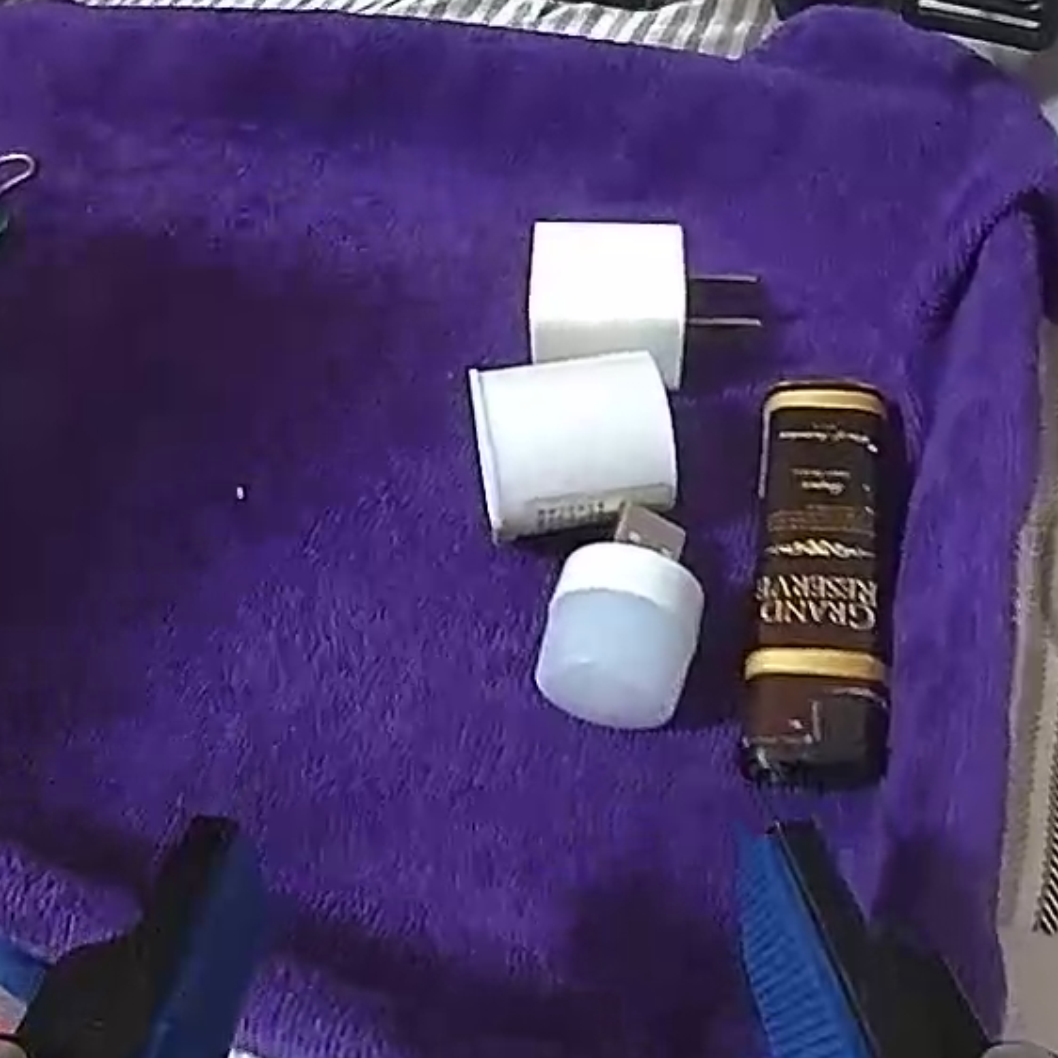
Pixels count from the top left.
If the white cylinder at column 575, row 450 were moved to the other side of the dark brown tube, which way would it travel in the picture, right or left?
=> right
Which side of the frame, left or right, would you cut away to lose the dark brown tube while keeping the white cylinder at column 575, row 450?
=> right
Were the photo printed and hung upside down on a wall, which of the dark brown tube or the white plug adapter would be seen nearer the floor?
=> the white plug adapter
